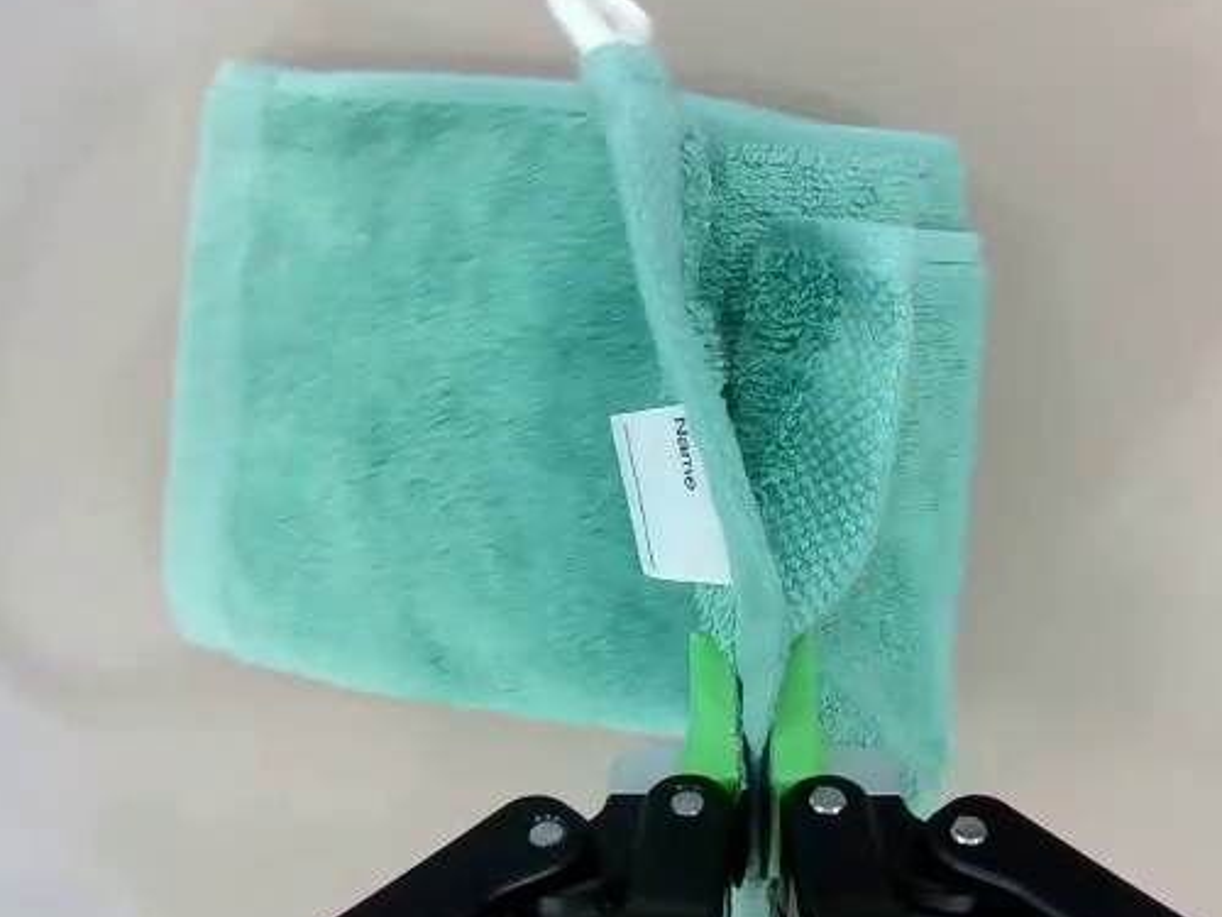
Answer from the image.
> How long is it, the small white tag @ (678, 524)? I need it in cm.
3 cm
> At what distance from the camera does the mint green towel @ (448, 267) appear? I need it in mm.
223 mm
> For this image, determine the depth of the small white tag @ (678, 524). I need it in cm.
14 cm
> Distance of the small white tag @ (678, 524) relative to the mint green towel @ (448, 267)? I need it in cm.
12 cm
